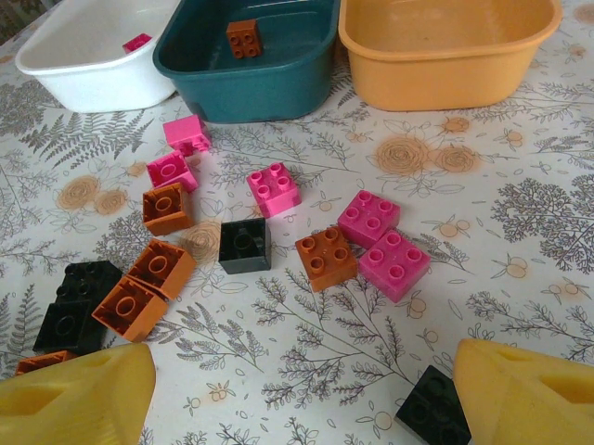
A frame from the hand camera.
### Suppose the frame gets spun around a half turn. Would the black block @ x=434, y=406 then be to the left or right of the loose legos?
Left.

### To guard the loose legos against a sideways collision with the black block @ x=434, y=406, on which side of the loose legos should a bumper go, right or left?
Right.

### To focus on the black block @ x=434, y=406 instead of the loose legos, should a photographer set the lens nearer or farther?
Nearer.

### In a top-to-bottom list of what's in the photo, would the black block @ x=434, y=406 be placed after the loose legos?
Yes.

